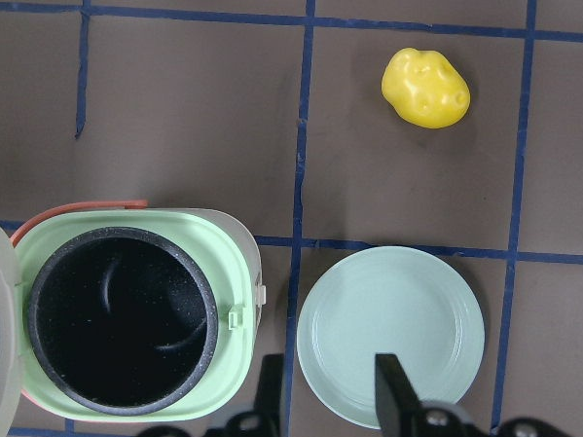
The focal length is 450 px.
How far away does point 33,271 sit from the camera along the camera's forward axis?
34.4cm

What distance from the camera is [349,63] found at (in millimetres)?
481

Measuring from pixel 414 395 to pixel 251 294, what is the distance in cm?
22.0

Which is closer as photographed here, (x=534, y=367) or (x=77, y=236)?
(x=77, y=236)

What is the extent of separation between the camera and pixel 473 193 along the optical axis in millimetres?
485

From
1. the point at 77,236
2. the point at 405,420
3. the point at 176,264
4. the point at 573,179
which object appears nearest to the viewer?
the point at 405,420

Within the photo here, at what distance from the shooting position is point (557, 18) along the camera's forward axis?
470 millimetres

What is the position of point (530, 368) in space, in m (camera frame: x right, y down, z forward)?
(0.266, 0.167, 0.495)

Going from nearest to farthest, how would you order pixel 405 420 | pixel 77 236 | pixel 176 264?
pixel 405 420 → pixel 77 236 → pixel 176 264

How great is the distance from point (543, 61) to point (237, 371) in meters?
0.440

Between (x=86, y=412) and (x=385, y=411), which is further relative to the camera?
(x=86, y=412)

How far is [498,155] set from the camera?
481 mm

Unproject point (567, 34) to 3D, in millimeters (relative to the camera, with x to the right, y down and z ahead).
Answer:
(295, -196, 470)

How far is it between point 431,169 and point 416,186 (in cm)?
2.4

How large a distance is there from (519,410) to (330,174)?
33.8 cm

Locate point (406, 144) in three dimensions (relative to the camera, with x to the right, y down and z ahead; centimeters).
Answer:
(12.4, -8.0, 48.4)

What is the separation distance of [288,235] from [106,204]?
8.06 inches

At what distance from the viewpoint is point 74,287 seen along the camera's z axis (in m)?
0.373

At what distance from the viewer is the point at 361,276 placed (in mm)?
483

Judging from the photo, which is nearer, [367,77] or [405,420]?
[405,420]

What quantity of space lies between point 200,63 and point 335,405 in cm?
39.8

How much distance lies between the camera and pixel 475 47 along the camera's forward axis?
47.4 cm

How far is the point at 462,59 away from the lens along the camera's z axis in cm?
47.6
